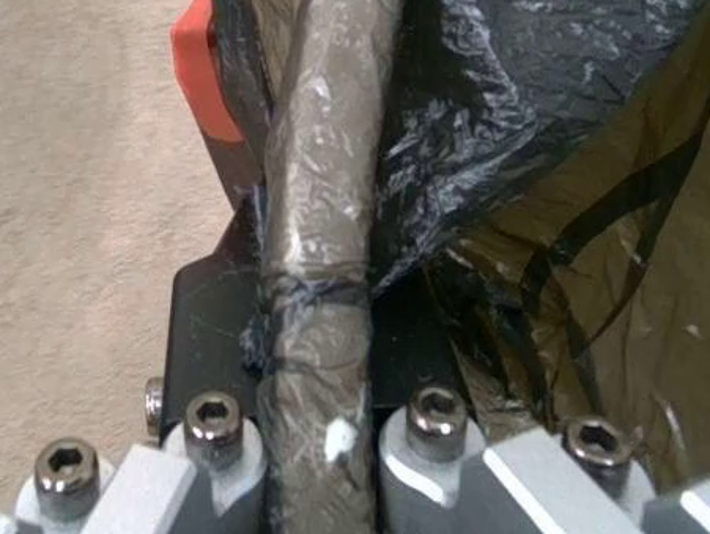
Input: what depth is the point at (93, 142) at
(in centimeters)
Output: Roughly 71.3 cm.
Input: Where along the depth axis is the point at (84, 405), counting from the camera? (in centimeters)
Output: 58.0 cm from the camera.
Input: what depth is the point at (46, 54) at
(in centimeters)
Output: Looks like 76.9 cm.
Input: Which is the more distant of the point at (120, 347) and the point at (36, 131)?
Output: The point at (36, 131) is more distant.
